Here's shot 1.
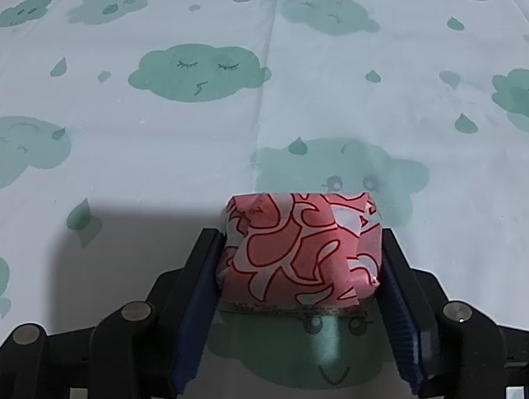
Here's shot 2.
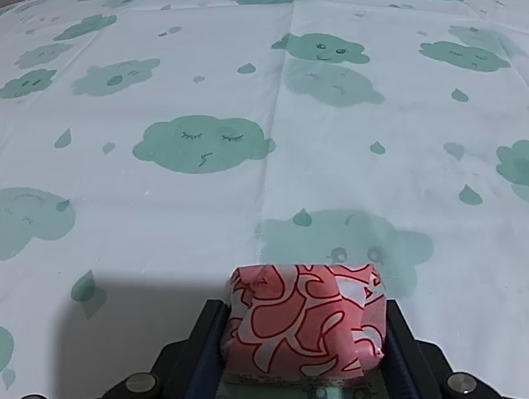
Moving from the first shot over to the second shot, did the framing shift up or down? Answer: up
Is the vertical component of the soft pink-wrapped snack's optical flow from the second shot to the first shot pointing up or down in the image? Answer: up
